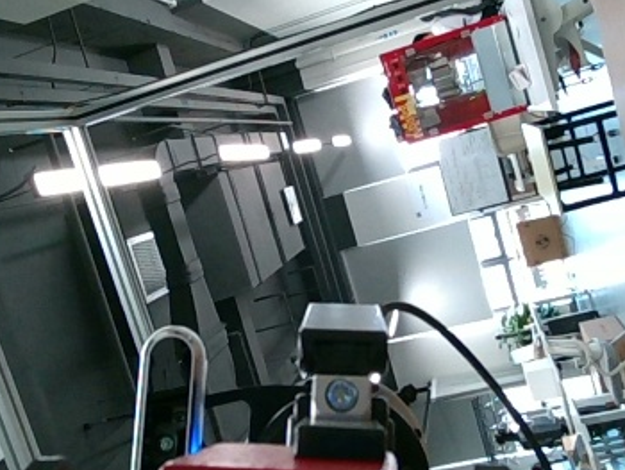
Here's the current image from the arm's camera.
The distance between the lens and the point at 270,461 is 183 millimeters.
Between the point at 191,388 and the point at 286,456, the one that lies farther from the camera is the point at 191,388.
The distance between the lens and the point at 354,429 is 198 millimeters.
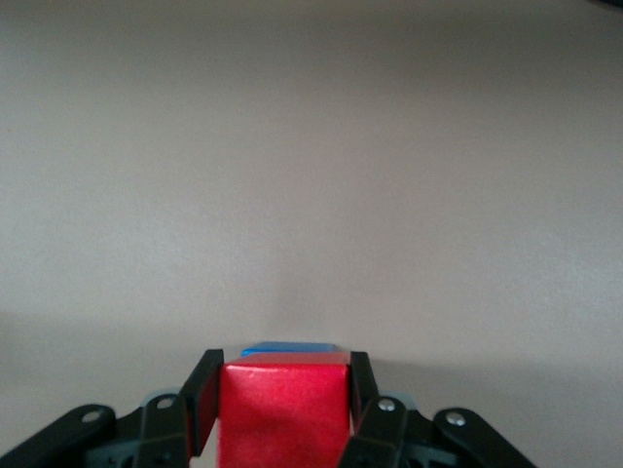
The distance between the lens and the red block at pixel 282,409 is 144 millimeters.
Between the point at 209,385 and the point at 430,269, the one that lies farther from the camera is the point at 430,269.
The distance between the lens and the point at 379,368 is 240 millimeters.
